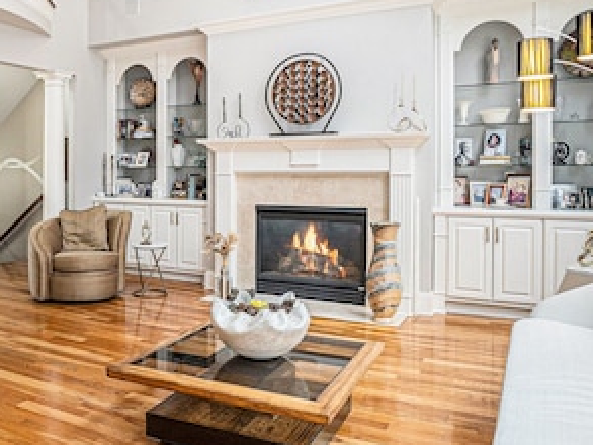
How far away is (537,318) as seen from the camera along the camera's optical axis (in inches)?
143

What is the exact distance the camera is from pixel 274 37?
6024mm

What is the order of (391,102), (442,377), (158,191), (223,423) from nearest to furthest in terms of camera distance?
(223,423), (442,377), (391,102), (158,191)

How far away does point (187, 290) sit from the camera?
643 centimetres

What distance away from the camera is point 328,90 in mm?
5809

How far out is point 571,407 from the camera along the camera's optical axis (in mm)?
2301

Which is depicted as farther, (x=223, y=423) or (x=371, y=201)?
(x=371, y=201)

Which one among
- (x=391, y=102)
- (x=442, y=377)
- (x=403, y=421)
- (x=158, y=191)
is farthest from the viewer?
(x=158, y=191)

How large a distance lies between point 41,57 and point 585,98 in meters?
5.45

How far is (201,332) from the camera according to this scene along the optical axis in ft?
11.2

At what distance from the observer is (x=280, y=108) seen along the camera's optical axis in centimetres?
598

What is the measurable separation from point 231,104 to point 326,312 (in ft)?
7.67

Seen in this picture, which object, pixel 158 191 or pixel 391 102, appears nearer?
pixel 391 102

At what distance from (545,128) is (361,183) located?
5.30 feet

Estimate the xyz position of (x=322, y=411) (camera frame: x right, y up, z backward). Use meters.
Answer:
(0.08, -0.73, -2.42)

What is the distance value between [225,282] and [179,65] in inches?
111

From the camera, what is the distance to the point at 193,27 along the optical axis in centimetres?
633

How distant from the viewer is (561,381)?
257cm

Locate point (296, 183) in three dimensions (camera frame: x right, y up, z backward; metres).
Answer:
(-0.04, 0.41, -6.00)

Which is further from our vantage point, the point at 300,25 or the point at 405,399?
the point at 300,25

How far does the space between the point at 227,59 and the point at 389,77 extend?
5.59 feet

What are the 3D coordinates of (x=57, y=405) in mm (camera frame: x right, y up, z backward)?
(-1313, -1005, -3115)

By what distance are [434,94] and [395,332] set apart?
215 cm
